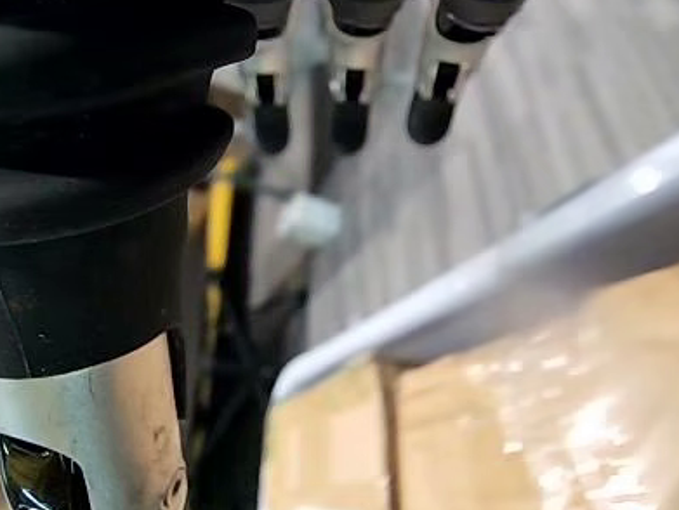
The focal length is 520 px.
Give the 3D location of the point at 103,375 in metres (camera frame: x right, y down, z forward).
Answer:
(-0.031, 0.016, 0.066)

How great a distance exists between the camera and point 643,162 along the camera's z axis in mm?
162

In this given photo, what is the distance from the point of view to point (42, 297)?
0.059m

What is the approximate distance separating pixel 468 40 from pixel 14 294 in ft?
0.394

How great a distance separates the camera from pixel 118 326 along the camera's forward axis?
0.065 meters

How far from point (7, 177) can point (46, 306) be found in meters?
0.016

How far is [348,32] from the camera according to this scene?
140mm

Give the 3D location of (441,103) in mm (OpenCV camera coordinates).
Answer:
(30, -45, 159)

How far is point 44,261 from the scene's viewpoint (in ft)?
0.189

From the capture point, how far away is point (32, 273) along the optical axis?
0.058m

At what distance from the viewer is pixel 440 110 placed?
0.162 metres

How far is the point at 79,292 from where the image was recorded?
61mm

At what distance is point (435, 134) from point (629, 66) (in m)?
0.784

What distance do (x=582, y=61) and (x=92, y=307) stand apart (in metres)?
0.976

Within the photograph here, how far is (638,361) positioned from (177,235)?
125mm

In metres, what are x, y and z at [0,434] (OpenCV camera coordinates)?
(-0.044, 0.023, 0.065)

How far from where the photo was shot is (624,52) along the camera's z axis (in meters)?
0.824
